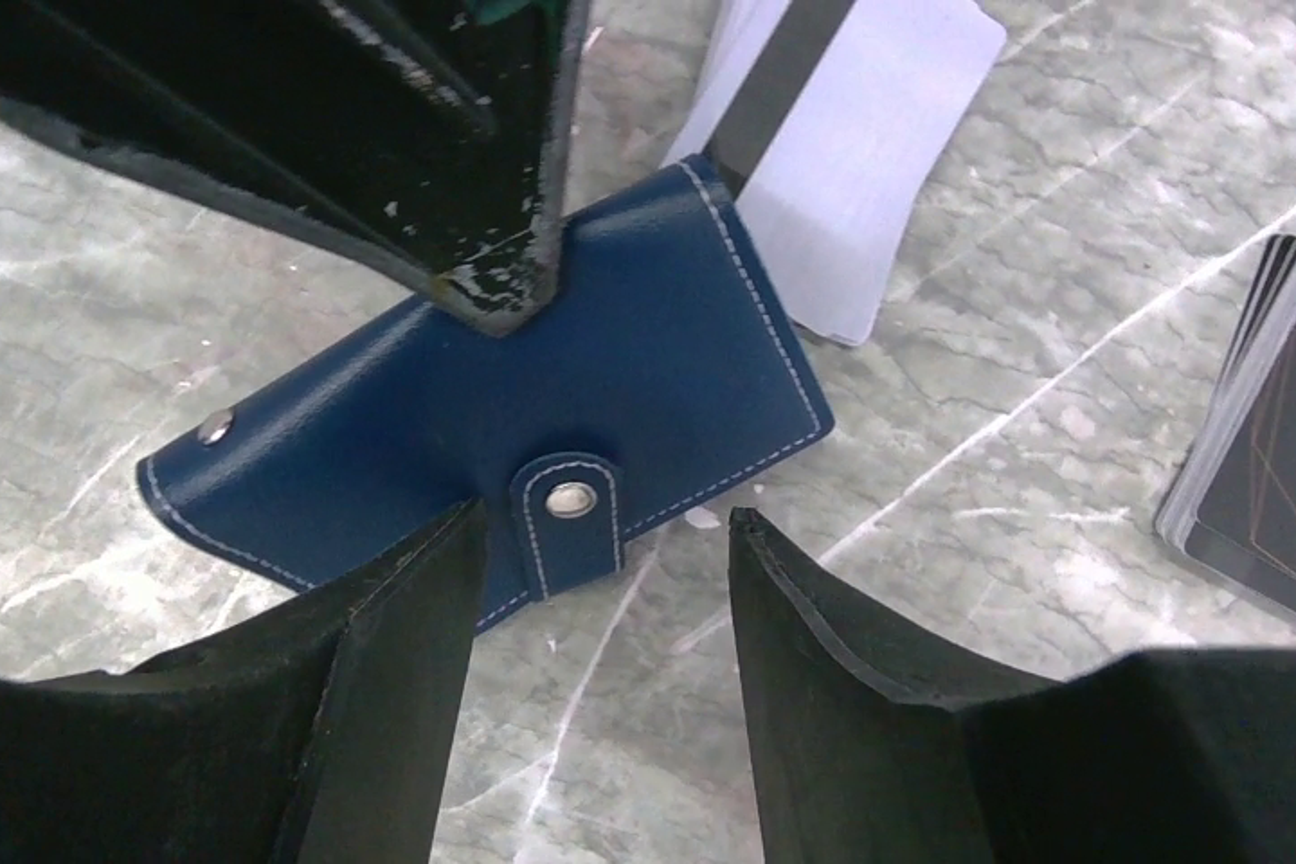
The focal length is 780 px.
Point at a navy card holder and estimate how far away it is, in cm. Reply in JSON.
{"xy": [593, 418], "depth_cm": 13.8}
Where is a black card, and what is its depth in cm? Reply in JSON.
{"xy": [1287, 530], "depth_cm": 18.8}
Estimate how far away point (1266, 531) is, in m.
0.187
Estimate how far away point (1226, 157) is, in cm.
19.8
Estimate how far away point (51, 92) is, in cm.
6.5
